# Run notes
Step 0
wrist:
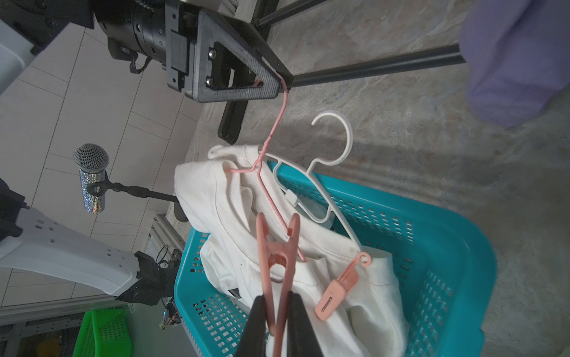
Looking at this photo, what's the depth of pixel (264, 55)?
roughly 18.1 centimeters

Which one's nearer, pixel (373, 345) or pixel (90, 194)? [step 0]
pixel (373, 345)

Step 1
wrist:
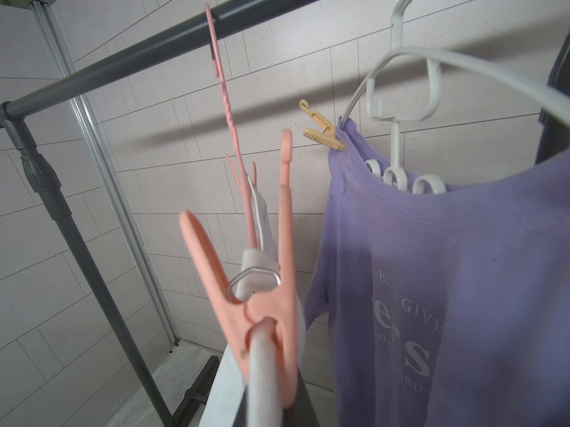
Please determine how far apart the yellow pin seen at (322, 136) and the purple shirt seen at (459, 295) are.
roughly 22.5 centimeters

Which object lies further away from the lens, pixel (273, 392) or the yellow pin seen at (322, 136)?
the yellow pin seen at (322, 136)

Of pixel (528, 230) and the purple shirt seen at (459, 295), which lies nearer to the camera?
pixel (528, 230)

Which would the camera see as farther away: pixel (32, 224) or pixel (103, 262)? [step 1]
pixel (103, 262)

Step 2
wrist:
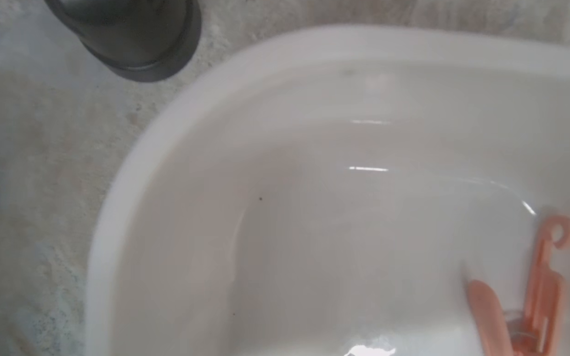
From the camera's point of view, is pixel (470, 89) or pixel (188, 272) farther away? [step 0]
pixel (188, 272)

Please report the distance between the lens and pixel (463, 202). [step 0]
roughly 21.5 centimeters

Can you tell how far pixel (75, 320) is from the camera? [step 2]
roughly 12.3 centimeters

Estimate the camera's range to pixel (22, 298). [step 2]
roughly 12.4 centimeters

